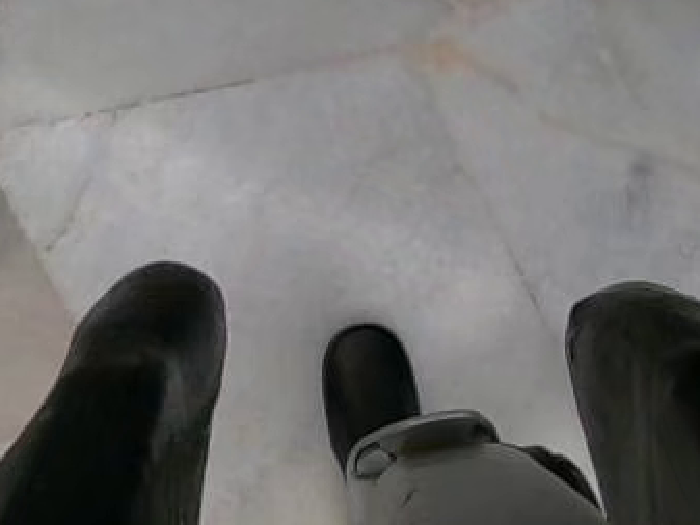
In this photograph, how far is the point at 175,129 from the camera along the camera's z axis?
635 mm

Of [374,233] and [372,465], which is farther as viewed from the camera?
[374,233]

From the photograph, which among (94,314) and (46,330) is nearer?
(94,314)

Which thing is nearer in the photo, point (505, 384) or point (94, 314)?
point (94, 314)

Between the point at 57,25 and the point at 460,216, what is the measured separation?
0.34 m

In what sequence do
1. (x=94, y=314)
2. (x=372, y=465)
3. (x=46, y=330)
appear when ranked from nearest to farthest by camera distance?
(x=94, y=314) → (x=372, y=465) → (x=46, y=330)

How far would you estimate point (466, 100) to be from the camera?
644 millimetres

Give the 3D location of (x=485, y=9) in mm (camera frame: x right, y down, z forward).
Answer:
(102, -192, 644)

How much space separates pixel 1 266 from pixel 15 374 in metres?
0.08

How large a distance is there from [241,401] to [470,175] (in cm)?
24.4

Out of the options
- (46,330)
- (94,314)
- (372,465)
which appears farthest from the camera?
(46,330)

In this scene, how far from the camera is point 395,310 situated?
64.3 centimetres

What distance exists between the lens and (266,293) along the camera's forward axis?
2.097ft

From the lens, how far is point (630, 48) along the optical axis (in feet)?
2.13

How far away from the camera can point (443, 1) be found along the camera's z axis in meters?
0.64

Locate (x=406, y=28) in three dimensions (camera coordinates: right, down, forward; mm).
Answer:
(42, -177, 641)

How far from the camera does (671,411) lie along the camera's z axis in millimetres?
76

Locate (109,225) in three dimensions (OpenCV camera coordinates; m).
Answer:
(-0.182, -0.028, 0.635)

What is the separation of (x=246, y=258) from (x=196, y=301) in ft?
1.80

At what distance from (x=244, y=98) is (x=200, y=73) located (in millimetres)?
38

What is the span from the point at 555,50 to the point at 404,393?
0.28 meters

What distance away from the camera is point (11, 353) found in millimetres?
633

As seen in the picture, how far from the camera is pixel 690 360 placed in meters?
0.08
